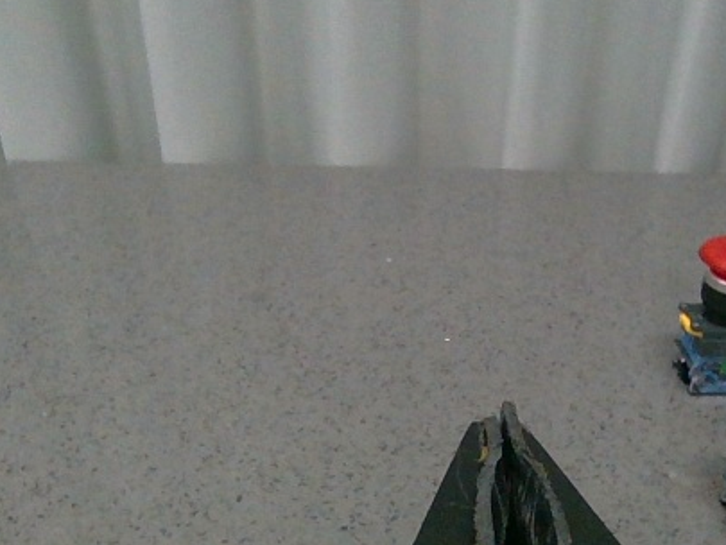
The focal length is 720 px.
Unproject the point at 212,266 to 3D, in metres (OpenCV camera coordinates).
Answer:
(-0.102, -0.004, 0.499)

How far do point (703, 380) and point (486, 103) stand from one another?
0.365 m

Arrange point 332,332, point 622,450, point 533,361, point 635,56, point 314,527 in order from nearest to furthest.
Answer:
point 314,527, point 622,450, point 533,361, point 332,332, point 635,56

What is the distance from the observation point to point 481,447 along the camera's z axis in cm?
8.9

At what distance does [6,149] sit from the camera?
2.278 feet

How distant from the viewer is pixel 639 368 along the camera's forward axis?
376mm

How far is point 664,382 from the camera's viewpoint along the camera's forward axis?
0.364 metres

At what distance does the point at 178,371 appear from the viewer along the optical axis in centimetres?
38.9

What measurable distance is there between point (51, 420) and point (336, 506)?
15.4cm

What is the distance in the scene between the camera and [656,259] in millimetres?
492

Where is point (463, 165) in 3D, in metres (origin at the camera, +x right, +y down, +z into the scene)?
(0.096, -0.101, 0.676)

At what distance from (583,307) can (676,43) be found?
31.0 cm

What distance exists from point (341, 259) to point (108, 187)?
0.262m

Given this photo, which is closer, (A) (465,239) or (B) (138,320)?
(B) (138,320)

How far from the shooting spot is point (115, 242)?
540mm

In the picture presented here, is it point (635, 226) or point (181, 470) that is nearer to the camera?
point (181, 470)

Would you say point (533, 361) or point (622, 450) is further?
point (533, 361)

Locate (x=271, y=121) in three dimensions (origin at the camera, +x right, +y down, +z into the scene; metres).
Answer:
(-0.086, -0.144, 0.691)

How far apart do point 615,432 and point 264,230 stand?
1.034 ft

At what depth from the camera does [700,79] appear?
61.2cm

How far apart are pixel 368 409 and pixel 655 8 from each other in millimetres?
457

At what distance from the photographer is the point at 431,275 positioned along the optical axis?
47.9 centimetres

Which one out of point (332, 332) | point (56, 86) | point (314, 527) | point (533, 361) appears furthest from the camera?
point (56, 86)
